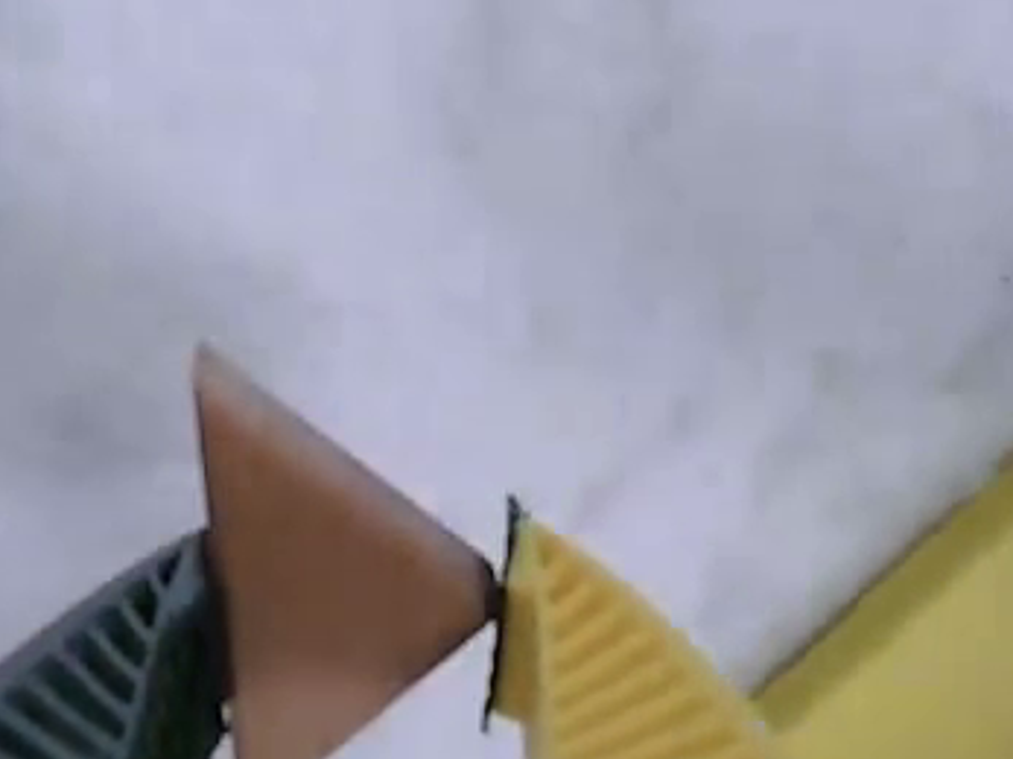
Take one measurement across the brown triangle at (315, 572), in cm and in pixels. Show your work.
Real span: about 2.3 cm
Edges: (221, 584), (479, 553)
Span in pixels = sqrt((479 - 221)^2 + (584 - 553)^2) = 260 px
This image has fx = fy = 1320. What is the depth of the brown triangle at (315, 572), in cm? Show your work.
Distance from the camera = focal length * real span / span in pixels = 1320 * 2.3 / 260 = 11.7 cm
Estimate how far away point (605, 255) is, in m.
0.141
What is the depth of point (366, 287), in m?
0.143
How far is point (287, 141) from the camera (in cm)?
13.5
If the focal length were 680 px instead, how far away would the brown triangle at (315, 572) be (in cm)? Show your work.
Distance from the camera = focal length * real span / span in pixels = 680 * 2.3 / 260 = 6.0 cm
